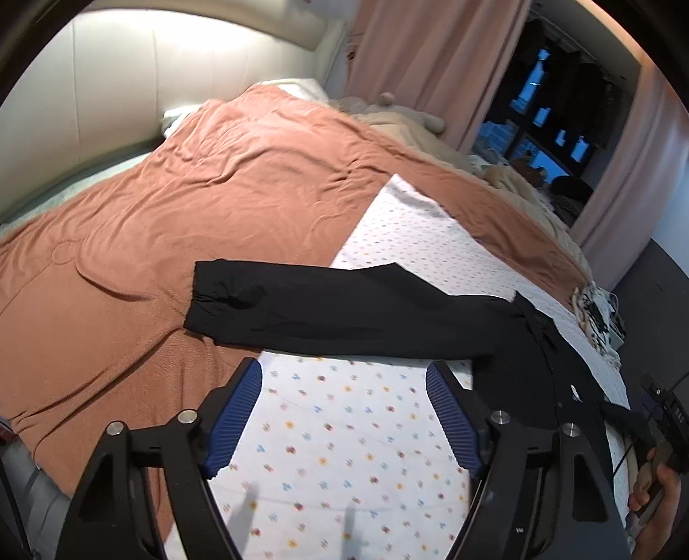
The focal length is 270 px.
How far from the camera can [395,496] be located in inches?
7.27

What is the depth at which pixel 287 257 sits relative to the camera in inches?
15.12

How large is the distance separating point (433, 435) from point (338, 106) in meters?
1.324

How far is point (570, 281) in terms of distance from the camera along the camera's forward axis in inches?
30.41

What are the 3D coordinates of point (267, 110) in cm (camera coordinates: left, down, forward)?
(22.4, -49.8, 65.7)

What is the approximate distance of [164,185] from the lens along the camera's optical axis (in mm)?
404

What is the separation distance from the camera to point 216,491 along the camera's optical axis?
138 millimetres

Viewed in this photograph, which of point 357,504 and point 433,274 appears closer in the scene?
point 357,504

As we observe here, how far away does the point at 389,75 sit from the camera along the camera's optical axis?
3.772ft

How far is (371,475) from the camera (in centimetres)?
19.6

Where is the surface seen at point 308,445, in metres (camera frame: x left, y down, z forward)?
(0.031, 0.142, 0.200)

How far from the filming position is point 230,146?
498 mm

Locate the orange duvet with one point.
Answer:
[189, 199]

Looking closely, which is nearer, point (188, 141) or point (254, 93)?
point (188, 141)

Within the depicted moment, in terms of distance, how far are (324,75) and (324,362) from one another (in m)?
1.521

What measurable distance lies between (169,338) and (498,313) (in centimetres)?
52.9

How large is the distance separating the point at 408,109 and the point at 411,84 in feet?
0.562

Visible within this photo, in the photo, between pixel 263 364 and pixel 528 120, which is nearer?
pixel 263 364
